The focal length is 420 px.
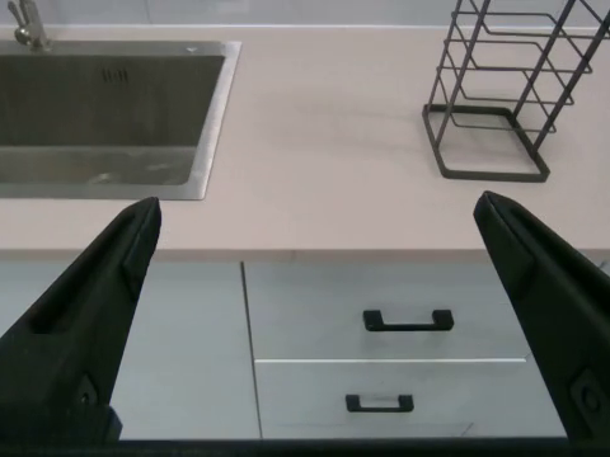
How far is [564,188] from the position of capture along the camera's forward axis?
0.46 m

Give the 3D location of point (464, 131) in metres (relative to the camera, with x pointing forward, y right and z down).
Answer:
(0.534, 0.201, -0.122)

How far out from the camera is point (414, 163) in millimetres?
483

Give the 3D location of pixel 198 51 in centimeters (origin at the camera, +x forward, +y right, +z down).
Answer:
(68.9, -17.6, -29.4)

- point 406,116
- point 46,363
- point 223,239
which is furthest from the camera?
point 406,116

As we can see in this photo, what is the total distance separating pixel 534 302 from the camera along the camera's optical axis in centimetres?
10.4

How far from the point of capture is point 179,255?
37.6cm

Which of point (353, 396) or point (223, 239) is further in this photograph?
point (353, 396)

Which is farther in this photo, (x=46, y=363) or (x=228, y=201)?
(x=228, y=201)

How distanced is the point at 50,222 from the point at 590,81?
78.9cm

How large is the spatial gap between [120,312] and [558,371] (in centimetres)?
10.2

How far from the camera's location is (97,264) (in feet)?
0.32

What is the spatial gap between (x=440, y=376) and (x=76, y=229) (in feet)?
1.66

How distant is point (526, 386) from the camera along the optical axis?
62.8 cm

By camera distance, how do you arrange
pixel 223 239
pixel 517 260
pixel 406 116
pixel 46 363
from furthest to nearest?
pixel 406 116 > pixel 223 239 > pixel 517 260 > pixel 46 363

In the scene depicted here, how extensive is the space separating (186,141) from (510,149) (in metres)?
0.53

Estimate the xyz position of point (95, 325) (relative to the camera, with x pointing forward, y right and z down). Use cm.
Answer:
(8.4, -4.3, 2.0)

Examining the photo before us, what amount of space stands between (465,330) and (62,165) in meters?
0.69

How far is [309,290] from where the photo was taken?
43.8cm

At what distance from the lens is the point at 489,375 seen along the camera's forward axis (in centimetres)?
59.7

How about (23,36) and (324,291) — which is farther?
(23,36)

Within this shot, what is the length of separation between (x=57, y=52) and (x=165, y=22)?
0.20 meters

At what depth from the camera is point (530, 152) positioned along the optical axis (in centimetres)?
50.1
